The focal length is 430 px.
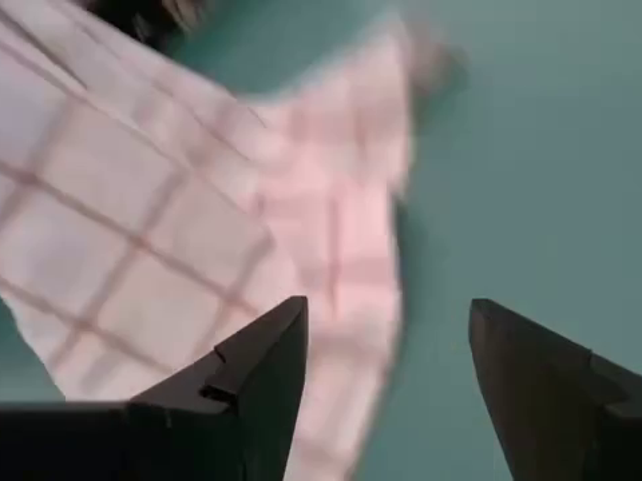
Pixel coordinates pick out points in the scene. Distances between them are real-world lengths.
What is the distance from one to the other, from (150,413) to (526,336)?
0.066 metres

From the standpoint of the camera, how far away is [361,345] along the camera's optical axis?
0.254 meters

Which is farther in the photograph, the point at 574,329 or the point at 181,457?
the point at 574,329

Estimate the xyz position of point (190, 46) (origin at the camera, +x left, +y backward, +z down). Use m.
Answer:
(0.178, -0.612, -0.267)

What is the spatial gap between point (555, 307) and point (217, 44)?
568 millimetres

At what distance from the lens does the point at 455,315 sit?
247mm

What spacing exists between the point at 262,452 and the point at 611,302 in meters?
0.200

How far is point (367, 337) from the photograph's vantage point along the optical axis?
25.4 centimetres

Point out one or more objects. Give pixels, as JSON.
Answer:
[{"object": "towel", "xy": [170, 201]}]

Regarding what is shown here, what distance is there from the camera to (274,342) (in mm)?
80

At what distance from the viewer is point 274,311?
96 mm

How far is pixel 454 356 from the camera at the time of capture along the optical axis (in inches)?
9.18

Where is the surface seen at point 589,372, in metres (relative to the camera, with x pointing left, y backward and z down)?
(-0.042, -0.065, 0.021)

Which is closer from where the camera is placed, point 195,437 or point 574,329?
point 195,437

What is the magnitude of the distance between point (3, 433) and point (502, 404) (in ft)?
0.263

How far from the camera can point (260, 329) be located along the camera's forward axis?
8.5 cm

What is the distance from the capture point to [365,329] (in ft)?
0.842
